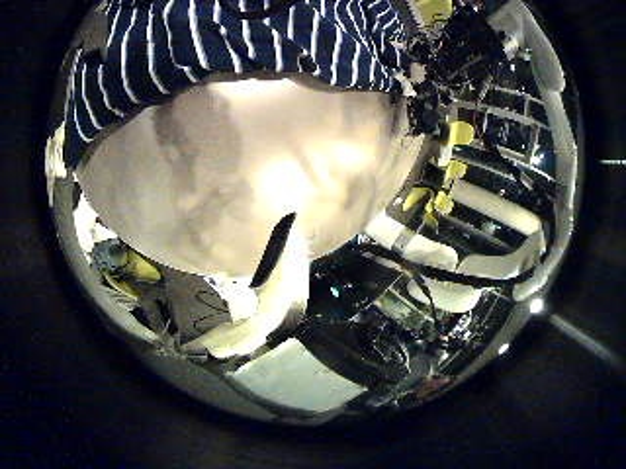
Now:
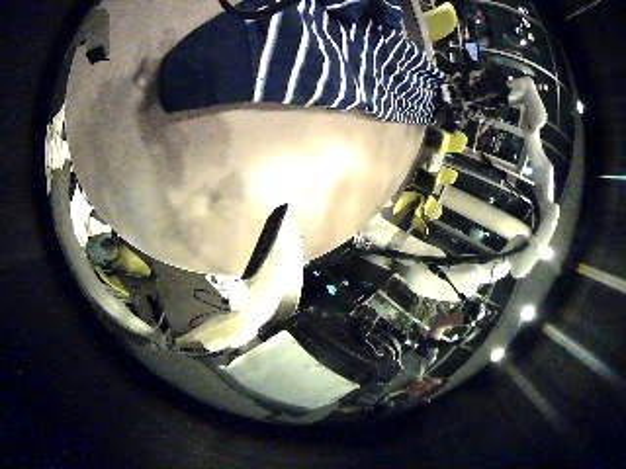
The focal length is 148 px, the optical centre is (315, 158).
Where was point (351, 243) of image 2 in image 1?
[355, 242]
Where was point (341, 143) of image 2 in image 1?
[328, 137]
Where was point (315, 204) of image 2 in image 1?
[305, 203]
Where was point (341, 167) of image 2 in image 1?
[331, 162]
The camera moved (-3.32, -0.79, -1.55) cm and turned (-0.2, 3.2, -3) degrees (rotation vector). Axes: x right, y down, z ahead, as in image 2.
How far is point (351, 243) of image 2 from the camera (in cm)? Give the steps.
Match in image 1: (355, 242)
Lens distortion: too large to triangulate
Depth by eye ≈ 50.2 cm
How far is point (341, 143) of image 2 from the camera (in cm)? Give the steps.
Match in image 1: (328, 137)
Lens distortion: small
Corrected for the turn = (328, 137) rotated by (0.2, -3.2, 3) degrees = (321, 137)
Parallax in x = 321 − 341 = -20 px
Pixels from centre = 321 − 315 = 6 px
Depth = (focal length × move right − pixels from centre × move ahead) ÷ parallax = (148 × (-3.32) − 6 × (-1.55)) ÷ (-20) = (-491.36 − (-9.3)) ÷ (-20) = -482.06 ÷ (-20) = 24.1 cm
